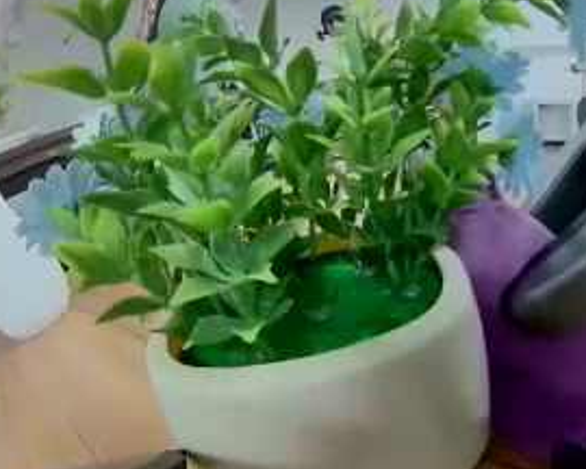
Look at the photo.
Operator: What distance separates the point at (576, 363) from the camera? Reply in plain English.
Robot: The image puts the point at (576, 363) at a depth of 8.1 cm.
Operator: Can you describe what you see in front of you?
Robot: A leafy artificial-looking plant with pale blue daisy-like flowers stands in a whitish pot on a wooden surface. A purple object and a dark, rounded object are to the right of the pot, and part of a white object is at the left edge. The background is pale and blurry.
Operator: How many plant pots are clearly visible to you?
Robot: There is one plant pot.
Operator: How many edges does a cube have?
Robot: A cube has twelve edges.
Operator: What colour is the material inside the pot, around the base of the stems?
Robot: Bright green
